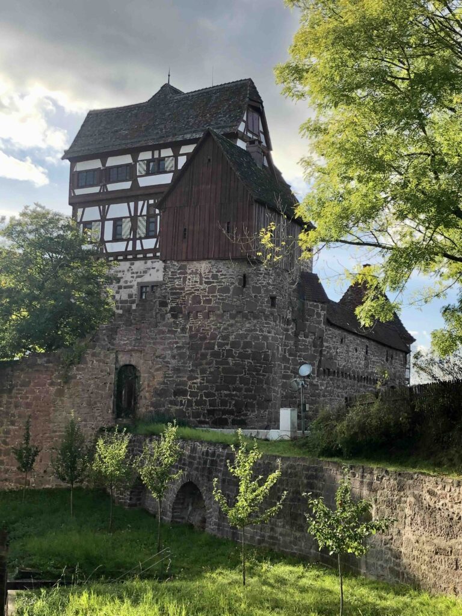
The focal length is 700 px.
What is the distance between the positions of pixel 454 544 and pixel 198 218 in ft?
50.2

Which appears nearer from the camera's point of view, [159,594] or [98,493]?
[159,594]

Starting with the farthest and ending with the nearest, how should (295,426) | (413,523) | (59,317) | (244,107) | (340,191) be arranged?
(244,107) → (59,317) → (295,426) → (340,191) → (413,523)

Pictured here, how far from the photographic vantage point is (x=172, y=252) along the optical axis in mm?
23516

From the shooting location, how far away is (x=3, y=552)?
7102 mm

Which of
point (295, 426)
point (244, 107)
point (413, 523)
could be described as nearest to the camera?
point (413, 523)

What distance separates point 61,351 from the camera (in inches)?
926

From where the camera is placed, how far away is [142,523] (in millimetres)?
18281

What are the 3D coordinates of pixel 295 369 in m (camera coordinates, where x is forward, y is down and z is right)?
(24.19, 2.10, 2.21)

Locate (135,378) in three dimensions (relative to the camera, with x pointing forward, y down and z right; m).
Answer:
(23.42, 2.36, -3.18)

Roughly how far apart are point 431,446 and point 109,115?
1119 inches

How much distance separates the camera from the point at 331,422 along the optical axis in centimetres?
1506

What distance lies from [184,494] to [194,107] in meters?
20.8

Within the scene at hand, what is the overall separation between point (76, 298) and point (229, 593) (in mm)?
16847

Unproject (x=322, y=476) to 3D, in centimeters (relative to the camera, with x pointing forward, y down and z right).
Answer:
(1340, 321, 175)

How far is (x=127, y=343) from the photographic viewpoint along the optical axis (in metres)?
23.5

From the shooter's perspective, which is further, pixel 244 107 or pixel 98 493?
pixel 244 107

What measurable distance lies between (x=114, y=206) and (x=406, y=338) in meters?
16.1

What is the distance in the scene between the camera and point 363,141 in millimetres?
12922

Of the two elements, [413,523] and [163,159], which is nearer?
[413,523]

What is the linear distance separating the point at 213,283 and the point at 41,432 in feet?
24.8

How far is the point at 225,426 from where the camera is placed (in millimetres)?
21734

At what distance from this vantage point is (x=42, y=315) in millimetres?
24797
